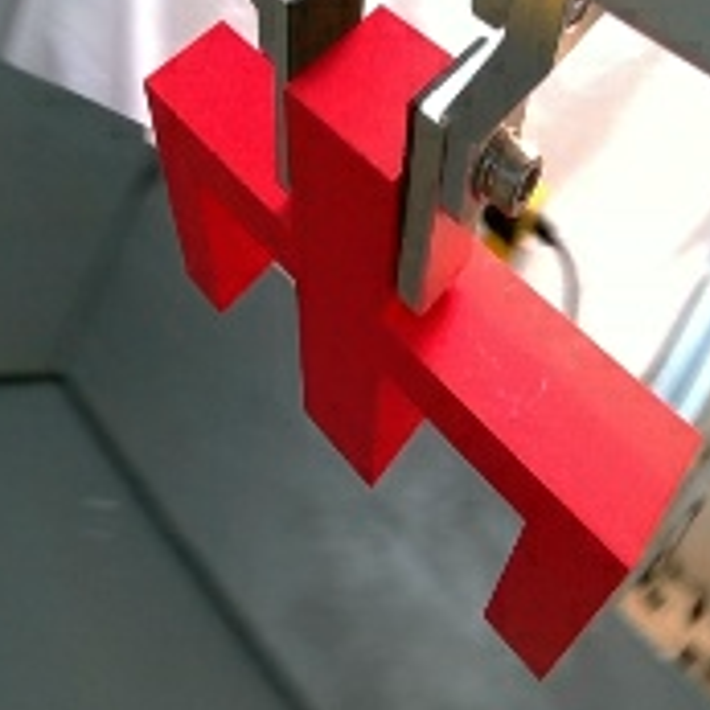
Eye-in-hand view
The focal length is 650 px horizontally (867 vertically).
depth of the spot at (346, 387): 17.9 cm
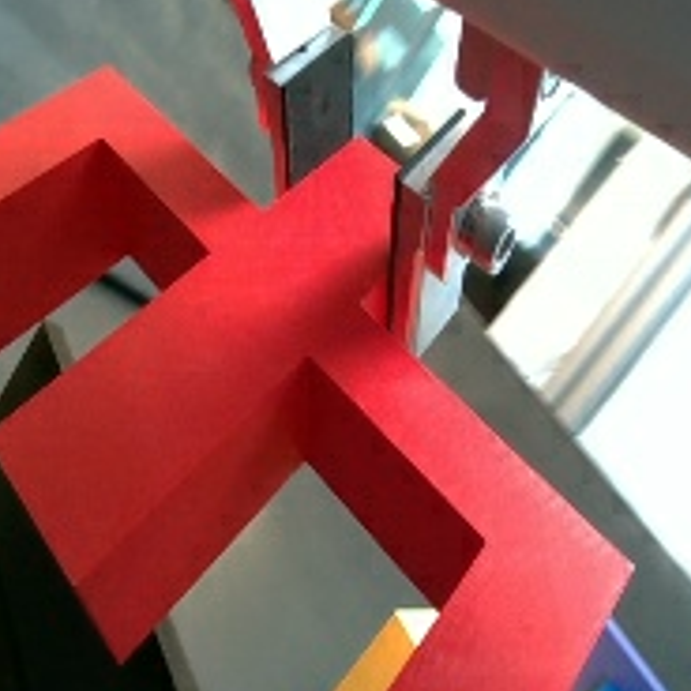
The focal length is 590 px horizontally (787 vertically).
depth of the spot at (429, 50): 78.4 cm
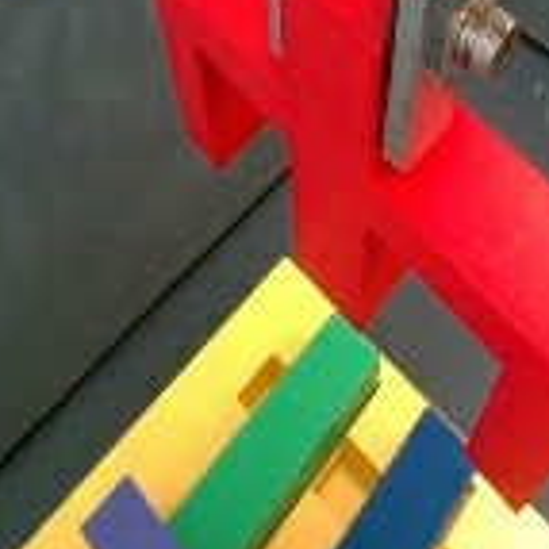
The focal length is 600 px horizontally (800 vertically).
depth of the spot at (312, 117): 15.2 cm
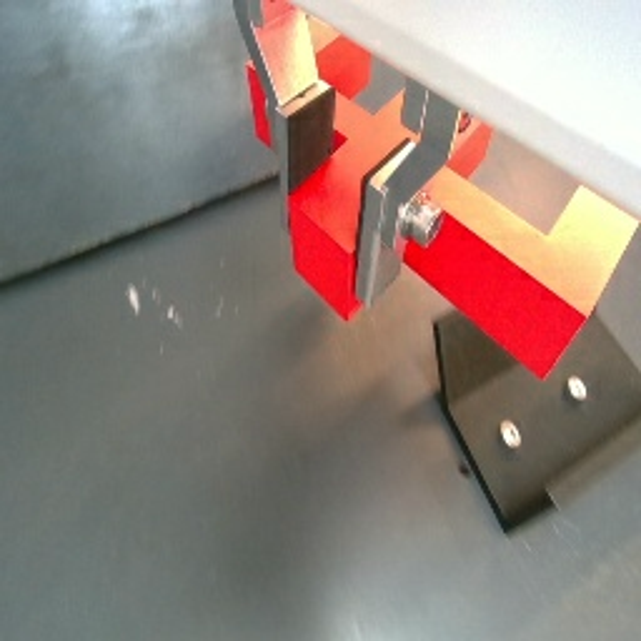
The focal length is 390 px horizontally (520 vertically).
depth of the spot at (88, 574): 19.2 cm
